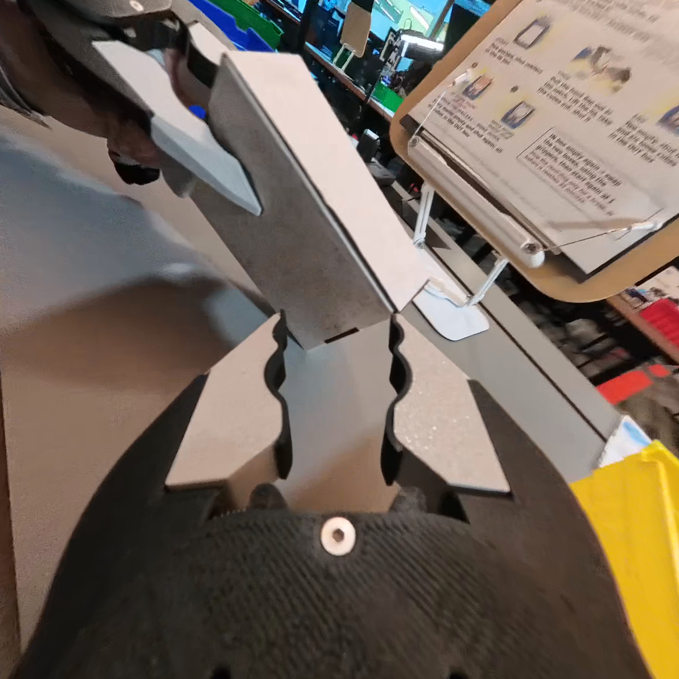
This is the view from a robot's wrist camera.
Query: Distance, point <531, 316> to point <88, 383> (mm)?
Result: The distance is about 3819 mm.
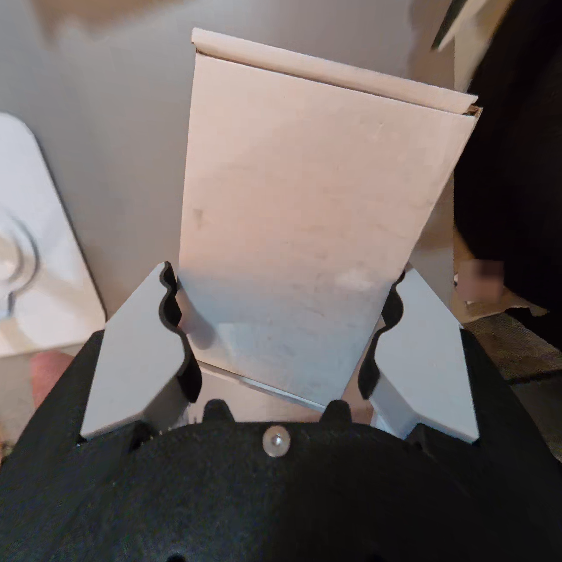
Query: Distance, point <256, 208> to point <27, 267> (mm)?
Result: The distance is about 288 mm.
